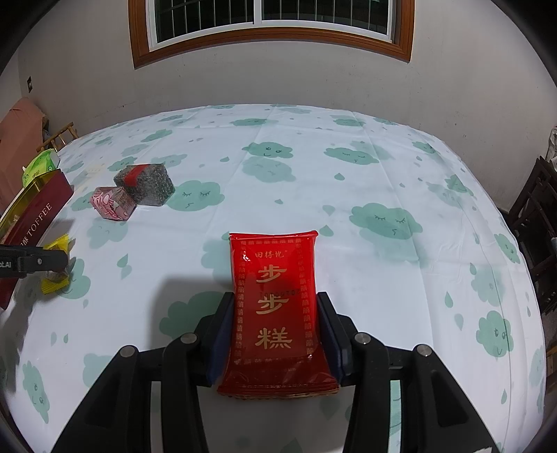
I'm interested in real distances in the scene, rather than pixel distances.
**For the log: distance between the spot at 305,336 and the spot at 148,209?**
Approximately 18.6 cm.

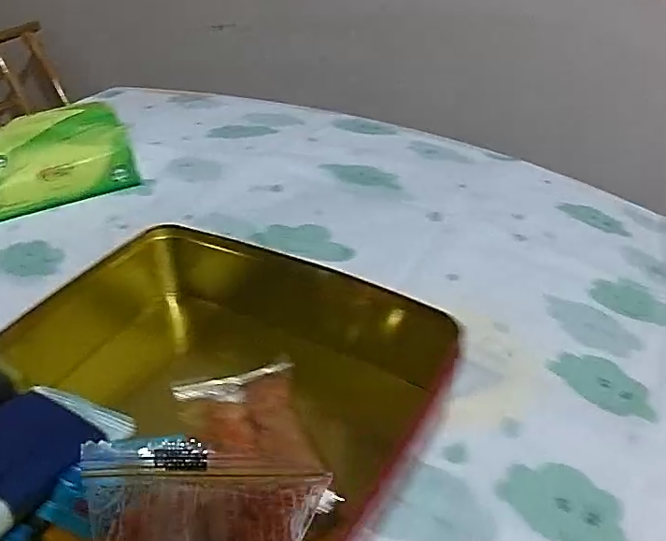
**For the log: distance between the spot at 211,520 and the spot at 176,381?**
Approximately 17.8 cm.

